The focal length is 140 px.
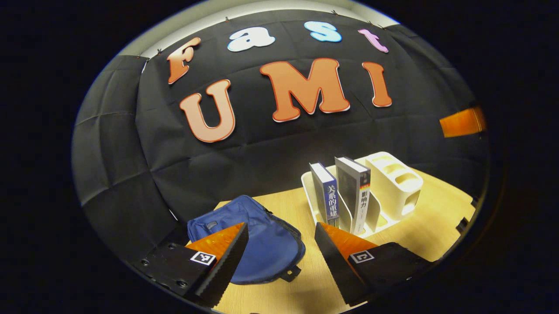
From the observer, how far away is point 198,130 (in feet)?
2.01

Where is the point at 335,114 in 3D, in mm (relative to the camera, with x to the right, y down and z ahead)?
(260, -233, 575)

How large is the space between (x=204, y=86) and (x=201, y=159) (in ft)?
1.41

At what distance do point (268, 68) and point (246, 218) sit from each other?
70.4cm

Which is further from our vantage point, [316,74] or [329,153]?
[329,153]

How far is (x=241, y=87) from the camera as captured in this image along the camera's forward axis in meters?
0.53

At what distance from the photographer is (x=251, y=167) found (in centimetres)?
68.7

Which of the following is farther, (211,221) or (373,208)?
(211,221)

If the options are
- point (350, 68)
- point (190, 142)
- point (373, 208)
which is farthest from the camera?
point (190, 142)

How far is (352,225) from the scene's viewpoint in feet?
1.03

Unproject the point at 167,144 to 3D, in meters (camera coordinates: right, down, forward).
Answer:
(-0.619, -0.093, 0.597)

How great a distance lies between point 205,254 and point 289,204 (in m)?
0.61

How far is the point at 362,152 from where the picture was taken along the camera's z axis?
67.2 cm

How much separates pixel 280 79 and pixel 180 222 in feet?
3.68

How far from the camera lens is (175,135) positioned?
60.1cm

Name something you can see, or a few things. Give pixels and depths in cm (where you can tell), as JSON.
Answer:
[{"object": "wooden table", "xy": [436, 226]}, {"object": "blue schoolbag", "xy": [257, 244], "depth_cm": 36.0}, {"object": "white bookshelf", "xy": [393, 183], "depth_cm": 32.1}]

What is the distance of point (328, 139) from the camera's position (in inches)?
25.04

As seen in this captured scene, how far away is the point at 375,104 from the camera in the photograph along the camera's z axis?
52.5 cm
